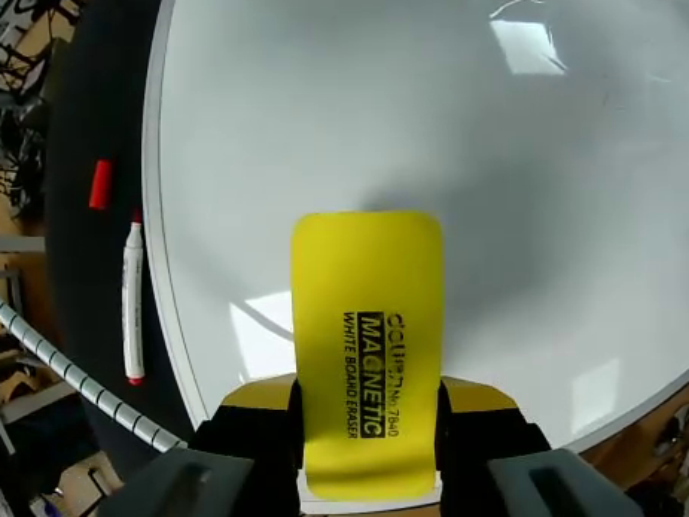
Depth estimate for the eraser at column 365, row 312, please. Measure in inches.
That's 3.6 in.
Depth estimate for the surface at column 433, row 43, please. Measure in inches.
That's 6.5 in.
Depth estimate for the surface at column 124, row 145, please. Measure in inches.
That's 7.6 in.
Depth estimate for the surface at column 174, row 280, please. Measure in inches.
That's 7.3 in.
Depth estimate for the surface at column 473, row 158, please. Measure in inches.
That's 6.5 in.
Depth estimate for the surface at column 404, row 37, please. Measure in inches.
That's 6.5 in.
